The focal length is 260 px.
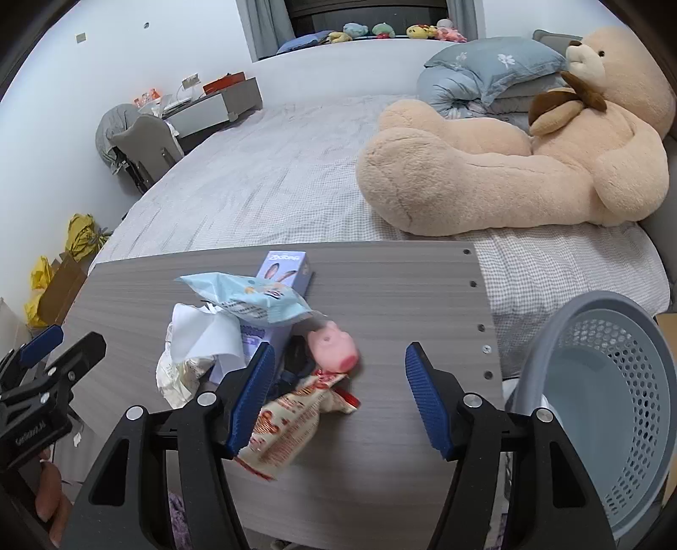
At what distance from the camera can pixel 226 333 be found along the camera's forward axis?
0.598 ft

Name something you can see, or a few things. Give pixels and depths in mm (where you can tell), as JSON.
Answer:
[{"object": "red-and-cream snack bag", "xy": [292, 418], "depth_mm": 129}, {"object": "grey perforated basket", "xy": [609, 405]}, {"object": "lilac box", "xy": [286, 266], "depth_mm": 253}]

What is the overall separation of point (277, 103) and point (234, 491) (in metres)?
1.908

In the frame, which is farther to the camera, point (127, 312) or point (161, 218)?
point (161, 218)

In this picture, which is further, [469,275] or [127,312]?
[127,312]

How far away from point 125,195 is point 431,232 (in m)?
2.026

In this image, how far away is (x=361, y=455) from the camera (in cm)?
16.6

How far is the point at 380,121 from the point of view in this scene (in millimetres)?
546

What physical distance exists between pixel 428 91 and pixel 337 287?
0.973 meters

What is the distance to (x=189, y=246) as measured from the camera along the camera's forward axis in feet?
1.748

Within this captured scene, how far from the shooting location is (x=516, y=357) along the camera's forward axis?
0.432 meters

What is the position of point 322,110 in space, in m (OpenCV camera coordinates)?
(-0.089, -0.922, 1.111)

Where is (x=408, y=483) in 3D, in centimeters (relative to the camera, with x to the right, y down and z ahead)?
(5.0, 14.2, 14.6)

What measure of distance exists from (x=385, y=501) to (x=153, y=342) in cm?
30.7

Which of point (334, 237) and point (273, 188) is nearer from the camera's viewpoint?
point (334, 237)

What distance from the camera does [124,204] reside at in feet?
4.351

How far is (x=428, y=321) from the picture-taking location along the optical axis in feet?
0.746

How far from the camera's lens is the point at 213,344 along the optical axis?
0.559ft
